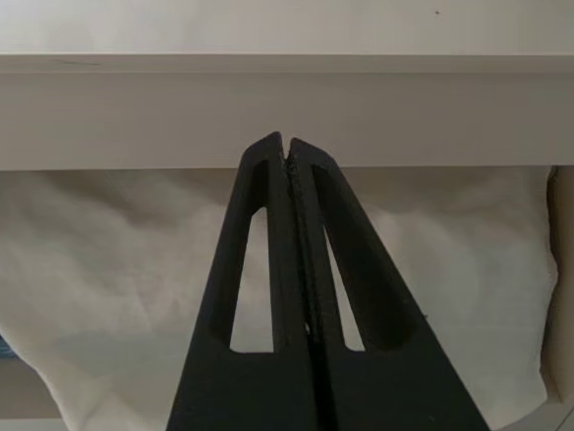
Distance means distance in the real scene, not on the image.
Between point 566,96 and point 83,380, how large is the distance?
0.58 m

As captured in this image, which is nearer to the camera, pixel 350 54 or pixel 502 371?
pixel 350 54

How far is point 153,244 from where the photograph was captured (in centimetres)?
70.2

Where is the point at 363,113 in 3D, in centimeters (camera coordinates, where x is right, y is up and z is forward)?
(5.3, 7.2, 45.6)

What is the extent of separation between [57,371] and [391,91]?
509 mm

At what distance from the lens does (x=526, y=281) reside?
78.4cm

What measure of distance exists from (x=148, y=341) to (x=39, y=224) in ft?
0.61

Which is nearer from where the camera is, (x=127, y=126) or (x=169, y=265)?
(x=127, y=126)

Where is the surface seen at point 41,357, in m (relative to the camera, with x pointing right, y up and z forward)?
(-0.281, -0.163, 0.718)

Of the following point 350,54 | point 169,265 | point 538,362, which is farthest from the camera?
point 538,362

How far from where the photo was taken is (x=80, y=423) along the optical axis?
2.385 feet

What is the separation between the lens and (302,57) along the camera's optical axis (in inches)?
16.34

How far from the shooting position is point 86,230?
0.71m

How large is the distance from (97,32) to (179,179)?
304 mm

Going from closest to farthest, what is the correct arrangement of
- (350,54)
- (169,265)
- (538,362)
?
(350,54), (169,265), (538,362)

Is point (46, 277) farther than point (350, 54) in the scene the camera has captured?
Yes

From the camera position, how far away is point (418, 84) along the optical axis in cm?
44.2

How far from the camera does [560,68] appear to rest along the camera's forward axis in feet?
1.45

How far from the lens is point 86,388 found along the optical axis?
73.3 cm

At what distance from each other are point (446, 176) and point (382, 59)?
355 millimetres

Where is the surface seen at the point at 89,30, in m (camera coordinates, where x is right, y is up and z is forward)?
(-0.133, 0.125, 0.416)

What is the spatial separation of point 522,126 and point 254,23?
0.689 feet

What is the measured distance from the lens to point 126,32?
41.7cm
